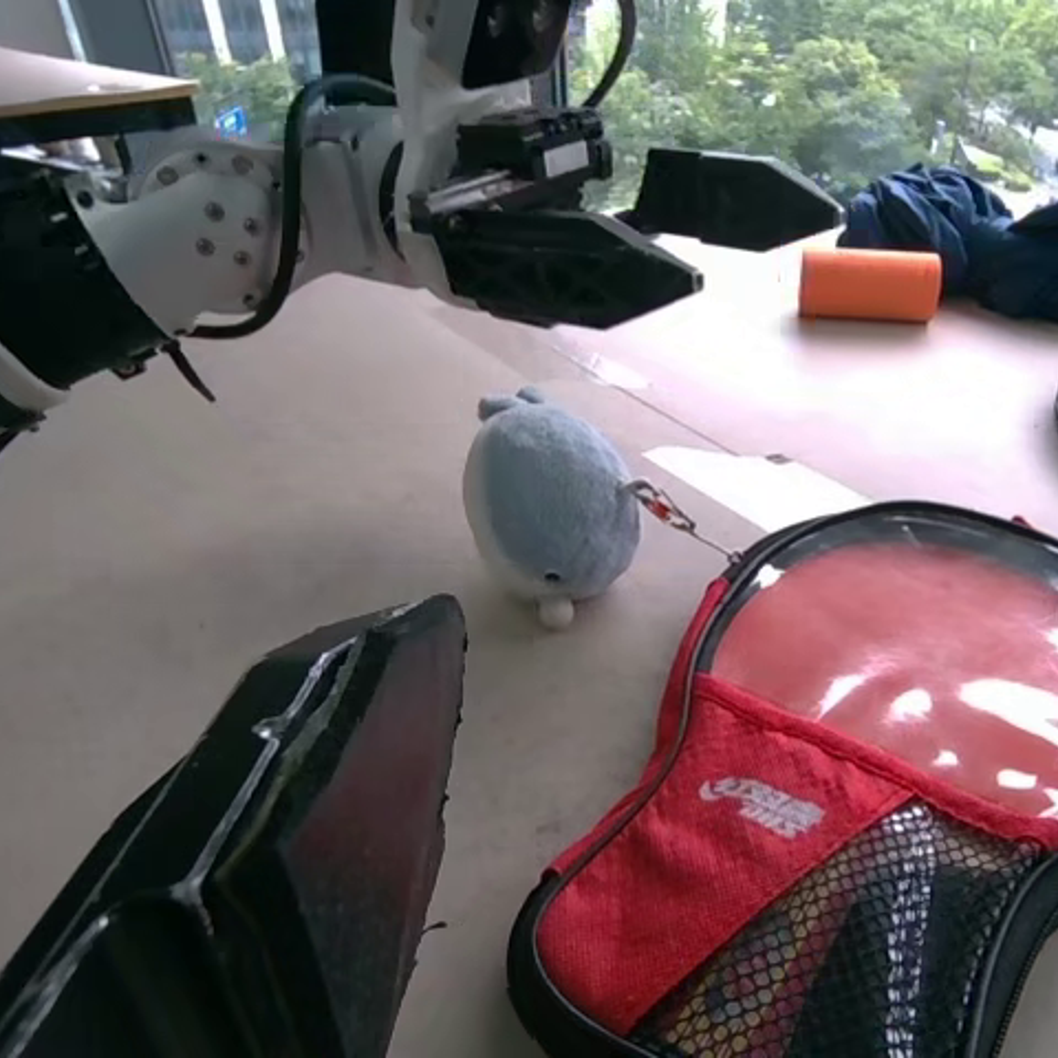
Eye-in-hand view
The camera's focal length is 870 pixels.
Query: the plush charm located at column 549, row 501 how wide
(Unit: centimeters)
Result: 7.4 cm
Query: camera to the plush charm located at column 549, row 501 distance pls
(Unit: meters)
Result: 0.316 m
